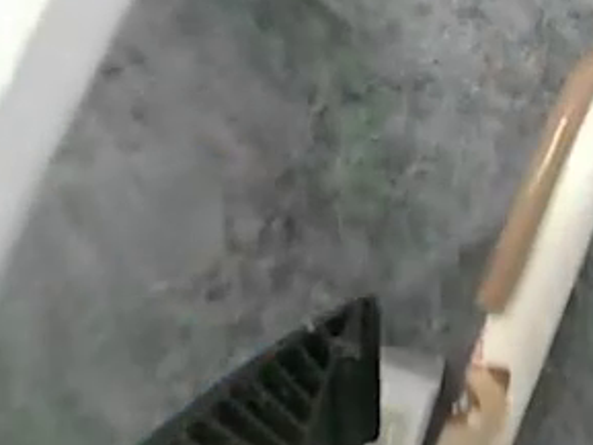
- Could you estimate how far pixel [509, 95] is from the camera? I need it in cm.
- approx. 15.6cm
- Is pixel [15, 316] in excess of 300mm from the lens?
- no
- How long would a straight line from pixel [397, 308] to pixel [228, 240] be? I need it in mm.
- approx. 32mm
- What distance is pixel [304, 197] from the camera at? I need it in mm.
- approx. 165mm
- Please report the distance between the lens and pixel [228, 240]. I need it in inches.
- approx. 6.6in
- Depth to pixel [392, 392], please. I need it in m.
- approx. 0.151m
